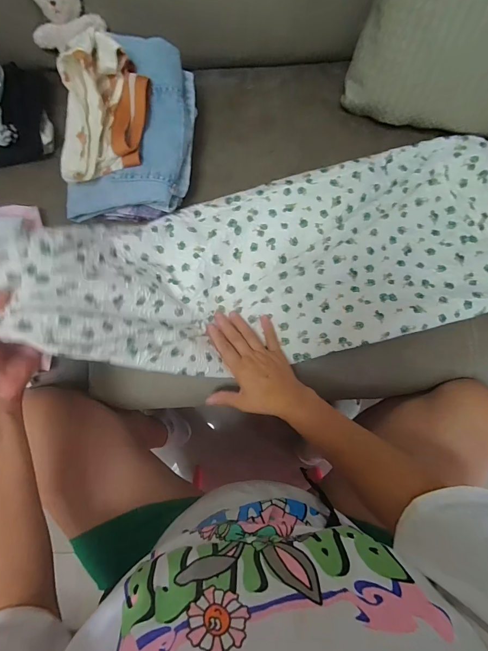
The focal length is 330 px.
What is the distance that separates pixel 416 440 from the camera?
498 mm

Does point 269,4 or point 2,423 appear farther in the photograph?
point 269,4

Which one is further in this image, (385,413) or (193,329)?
(385,413)

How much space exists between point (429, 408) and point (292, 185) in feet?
1.29

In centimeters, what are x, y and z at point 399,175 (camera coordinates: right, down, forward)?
(23.5, -22.5, 54.3)

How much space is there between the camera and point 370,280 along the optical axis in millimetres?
507

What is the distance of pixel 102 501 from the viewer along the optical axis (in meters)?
0.42

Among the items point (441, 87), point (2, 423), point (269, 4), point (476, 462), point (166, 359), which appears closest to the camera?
point (2, 423)

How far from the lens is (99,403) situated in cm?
48.9

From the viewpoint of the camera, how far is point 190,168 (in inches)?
19.64

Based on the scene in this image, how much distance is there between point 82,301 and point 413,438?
1.629 feet

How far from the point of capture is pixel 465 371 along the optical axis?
49.6 cm

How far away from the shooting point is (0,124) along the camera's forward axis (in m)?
0.50

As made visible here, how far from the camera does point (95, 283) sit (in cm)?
36.2

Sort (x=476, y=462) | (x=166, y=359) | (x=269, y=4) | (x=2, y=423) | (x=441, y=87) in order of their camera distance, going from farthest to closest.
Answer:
(x=269, y=4), (x=441, y=87), (x=476, y=462), (x=166, y=359), (x=2, y=423)

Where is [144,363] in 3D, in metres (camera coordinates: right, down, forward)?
(-0.115, 0.046, 0.372)

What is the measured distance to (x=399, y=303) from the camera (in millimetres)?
492

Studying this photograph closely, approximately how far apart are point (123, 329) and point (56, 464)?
21.3 cm

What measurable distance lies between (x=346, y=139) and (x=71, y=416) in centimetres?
61.6

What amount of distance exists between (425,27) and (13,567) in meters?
0.75

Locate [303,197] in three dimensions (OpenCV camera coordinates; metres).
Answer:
(0.086, -0.187, 0.520)

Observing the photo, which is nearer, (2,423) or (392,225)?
(2,423)

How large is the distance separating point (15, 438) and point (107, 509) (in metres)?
0.20
